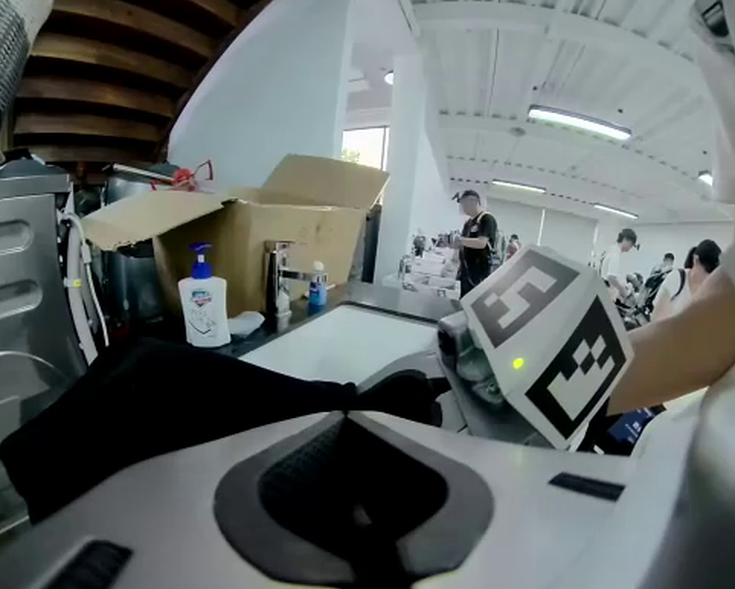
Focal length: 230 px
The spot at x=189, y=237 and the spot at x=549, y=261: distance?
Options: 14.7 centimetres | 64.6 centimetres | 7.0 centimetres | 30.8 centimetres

64.6 centimetres

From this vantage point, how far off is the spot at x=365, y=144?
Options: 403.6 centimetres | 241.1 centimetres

403.6 centimetres

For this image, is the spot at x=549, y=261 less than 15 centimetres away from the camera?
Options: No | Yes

Yes

